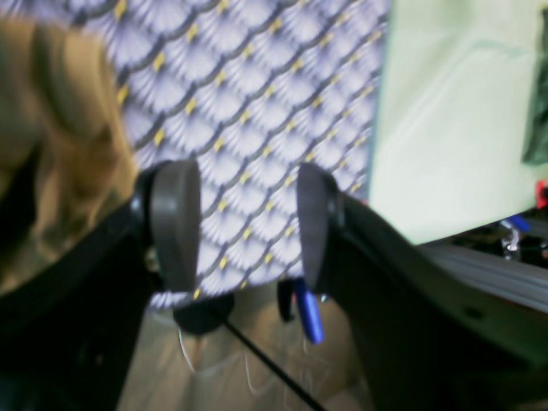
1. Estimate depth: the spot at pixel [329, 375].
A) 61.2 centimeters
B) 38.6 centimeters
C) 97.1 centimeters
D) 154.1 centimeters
D
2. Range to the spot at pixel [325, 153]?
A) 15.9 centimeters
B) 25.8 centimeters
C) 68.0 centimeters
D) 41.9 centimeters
B
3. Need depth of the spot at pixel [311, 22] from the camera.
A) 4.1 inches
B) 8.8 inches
B
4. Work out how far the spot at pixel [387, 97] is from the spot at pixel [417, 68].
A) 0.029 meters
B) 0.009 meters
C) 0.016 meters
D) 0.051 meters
D
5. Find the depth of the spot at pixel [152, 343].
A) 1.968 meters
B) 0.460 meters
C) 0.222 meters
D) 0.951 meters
D
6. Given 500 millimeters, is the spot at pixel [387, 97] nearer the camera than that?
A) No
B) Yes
B
